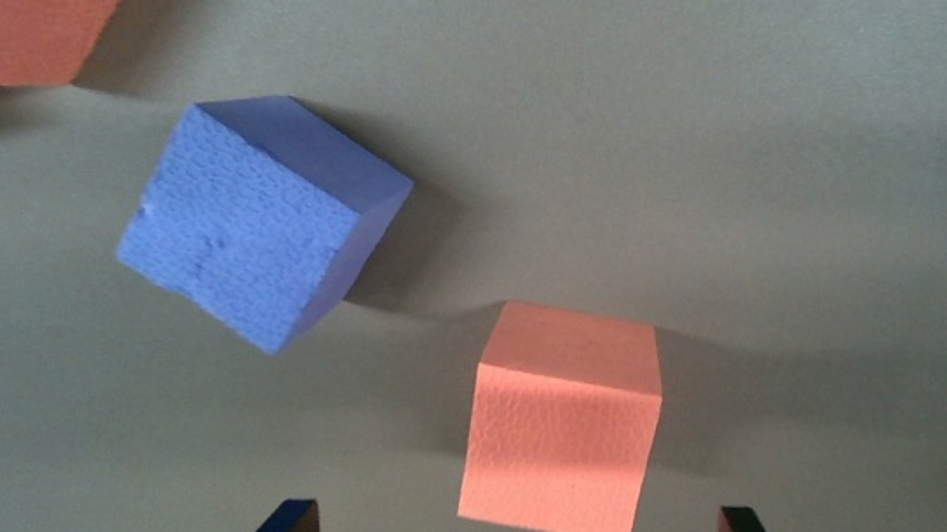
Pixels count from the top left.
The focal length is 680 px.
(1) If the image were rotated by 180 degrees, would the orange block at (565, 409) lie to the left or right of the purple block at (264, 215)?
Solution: left
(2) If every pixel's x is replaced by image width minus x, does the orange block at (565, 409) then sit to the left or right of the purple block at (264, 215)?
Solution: left
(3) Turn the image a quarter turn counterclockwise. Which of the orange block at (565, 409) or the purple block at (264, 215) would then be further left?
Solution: the purple block
